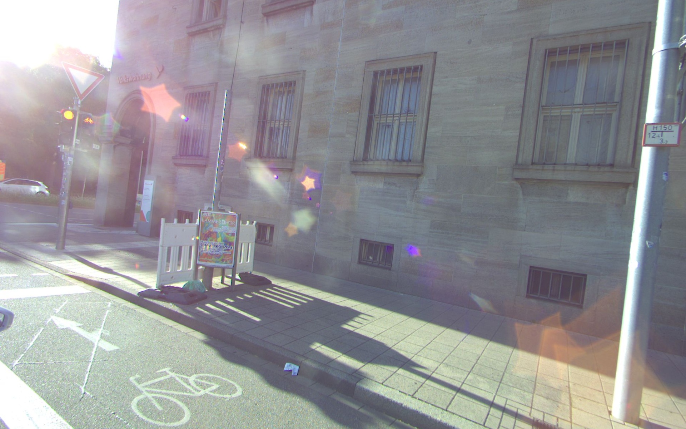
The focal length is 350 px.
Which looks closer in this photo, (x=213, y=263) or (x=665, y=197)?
(x=665, y=197)

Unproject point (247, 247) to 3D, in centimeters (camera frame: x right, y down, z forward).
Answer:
(-191, 45, 691)

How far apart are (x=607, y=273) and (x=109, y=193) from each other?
1563 cm

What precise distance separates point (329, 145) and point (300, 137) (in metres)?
0.91

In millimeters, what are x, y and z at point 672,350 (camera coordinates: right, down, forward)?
(4694, 1744, 5046)

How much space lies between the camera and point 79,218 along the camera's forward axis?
1726 centimetres

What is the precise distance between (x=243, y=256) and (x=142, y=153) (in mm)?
10708

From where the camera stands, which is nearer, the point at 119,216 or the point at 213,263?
the point at 213,263

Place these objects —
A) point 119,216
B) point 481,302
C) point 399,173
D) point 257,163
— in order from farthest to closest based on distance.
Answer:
1. point 119,216
2. point 257,163
3. point 399,173
4. point 481,302

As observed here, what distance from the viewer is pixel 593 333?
551cm

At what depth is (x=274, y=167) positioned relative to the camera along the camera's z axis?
9041mm

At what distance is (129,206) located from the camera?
1452cm

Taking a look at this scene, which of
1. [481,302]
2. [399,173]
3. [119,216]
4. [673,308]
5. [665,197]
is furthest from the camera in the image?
[119,216]

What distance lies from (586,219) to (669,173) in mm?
2832

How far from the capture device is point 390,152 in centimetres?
754

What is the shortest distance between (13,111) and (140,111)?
28700 mm

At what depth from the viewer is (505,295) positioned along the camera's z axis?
6.21 meters

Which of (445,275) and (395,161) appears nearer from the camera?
(445,275)

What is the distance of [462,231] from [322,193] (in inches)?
131

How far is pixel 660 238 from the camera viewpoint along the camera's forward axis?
3.07 metres

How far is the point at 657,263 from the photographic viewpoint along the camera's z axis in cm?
307

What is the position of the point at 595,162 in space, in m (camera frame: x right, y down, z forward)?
(4.18, -0.99, 5.88)

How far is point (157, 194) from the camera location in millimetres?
11332
